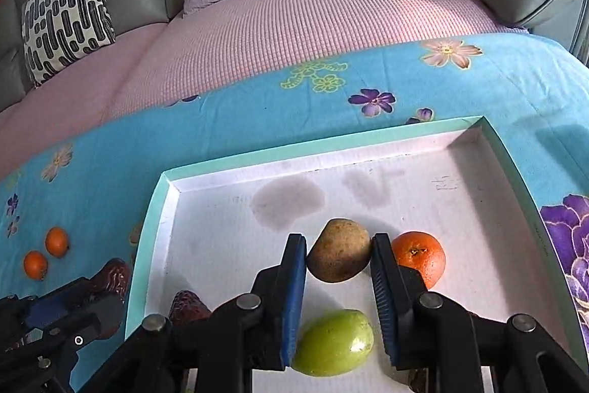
Query: Does the small brownish fruit at pixel (340, 252) fit in 0.9 cm of space side to side?
A. Yes
B. No
Result: B
Query: Length of the straight line joining the green fruit at pixel (337, 342) and the blue cloth at pixel (562, 127)?
A. 28.8 cm
B. 53.4 cm
Result: A
